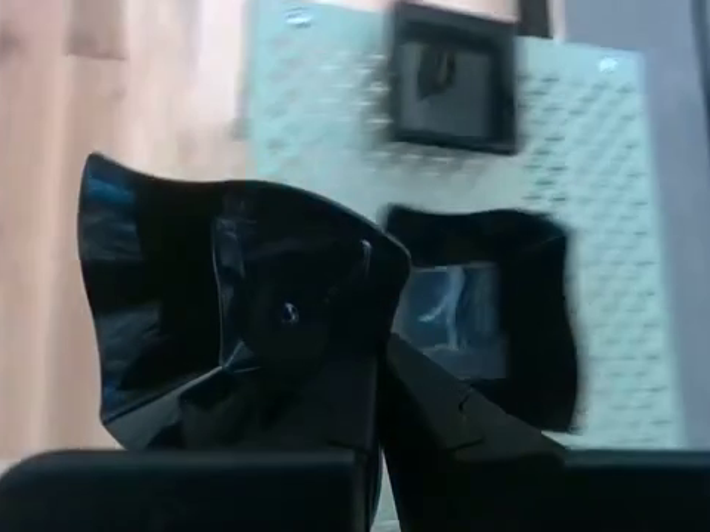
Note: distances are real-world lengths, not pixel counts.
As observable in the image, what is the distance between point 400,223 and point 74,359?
0.224 meters

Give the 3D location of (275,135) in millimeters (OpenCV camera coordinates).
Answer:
(-35, -57, 209)

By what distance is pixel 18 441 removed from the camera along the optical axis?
0.275m

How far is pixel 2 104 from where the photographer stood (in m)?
0.299

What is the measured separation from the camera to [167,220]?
11.2cm

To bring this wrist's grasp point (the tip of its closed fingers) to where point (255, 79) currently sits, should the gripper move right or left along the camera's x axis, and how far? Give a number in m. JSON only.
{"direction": "left", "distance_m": 0.049}

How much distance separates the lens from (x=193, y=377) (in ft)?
0.370

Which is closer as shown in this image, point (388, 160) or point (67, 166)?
point (388, 160)

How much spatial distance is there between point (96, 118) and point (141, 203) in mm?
253

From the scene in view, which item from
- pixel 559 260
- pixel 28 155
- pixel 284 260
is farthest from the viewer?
pixel 28 155

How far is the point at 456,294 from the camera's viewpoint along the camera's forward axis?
0.211 m

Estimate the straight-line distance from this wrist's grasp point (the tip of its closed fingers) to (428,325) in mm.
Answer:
102

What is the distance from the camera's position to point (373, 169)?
221mm

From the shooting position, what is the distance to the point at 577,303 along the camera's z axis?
9.62 inches

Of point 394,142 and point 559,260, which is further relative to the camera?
point 394,142

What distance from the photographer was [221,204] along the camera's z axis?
11.1cm

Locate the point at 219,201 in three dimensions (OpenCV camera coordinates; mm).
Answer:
(-32, -15, 111)

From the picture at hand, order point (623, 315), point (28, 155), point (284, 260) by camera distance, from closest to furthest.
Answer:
point (284, 260) < point (623, 315) < point (28, 155)

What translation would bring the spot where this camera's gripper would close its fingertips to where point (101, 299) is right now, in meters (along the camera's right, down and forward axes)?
(-0.066, -0.012, 0.003)

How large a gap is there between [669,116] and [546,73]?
1395mm

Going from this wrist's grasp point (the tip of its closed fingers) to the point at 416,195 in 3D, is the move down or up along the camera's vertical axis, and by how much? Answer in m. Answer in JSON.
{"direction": "up", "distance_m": 0.052}

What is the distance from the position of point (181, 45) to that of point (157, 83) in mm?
35

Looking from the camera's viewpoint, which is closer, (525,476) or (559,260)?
(525,476)

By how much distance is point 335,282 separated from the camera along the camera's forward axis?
0.108 m

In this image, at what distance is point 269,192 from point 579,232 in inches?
7.63

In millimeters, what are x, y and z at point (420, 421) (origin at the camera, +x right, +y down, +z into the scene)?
(9, 23, 69)

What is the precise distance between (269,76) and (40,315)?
8.33 inches
